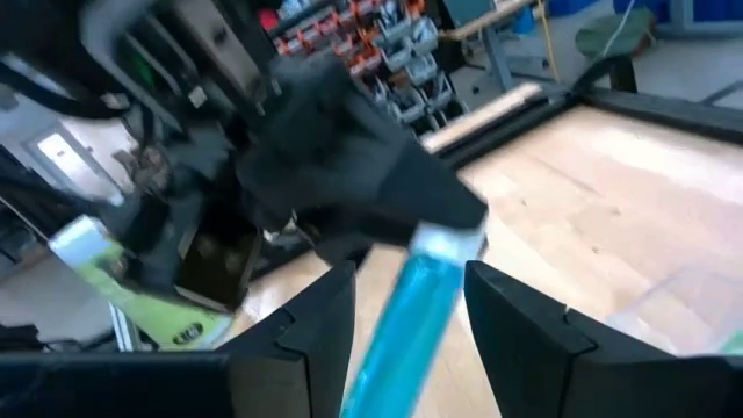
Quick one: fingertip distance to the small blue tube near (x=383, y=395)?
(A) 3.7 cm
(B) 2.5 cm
(A) 3.7 cm
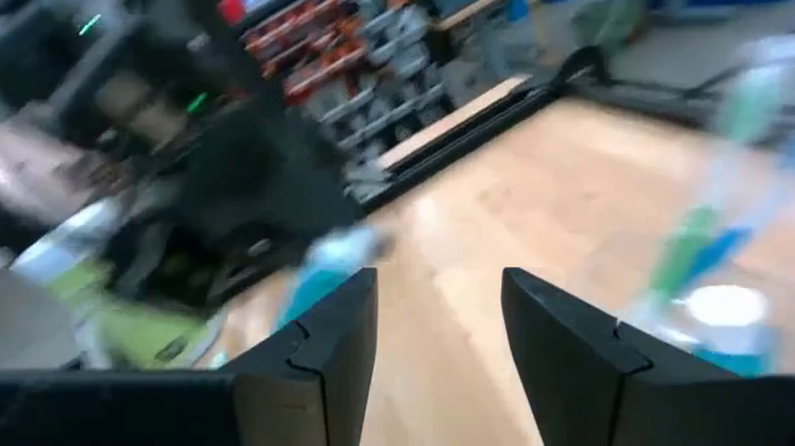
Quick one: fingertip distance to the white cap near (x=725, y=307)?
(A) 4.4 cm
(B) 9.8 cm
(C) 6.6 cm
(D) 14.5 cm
(D) 14.5 cm
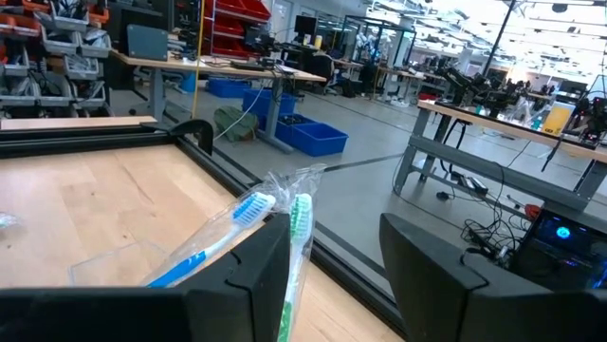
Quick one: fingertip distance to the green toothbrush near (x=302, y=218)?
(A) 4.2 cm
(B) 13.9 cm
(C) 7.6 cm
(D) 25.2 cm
(C) 7.6 cm
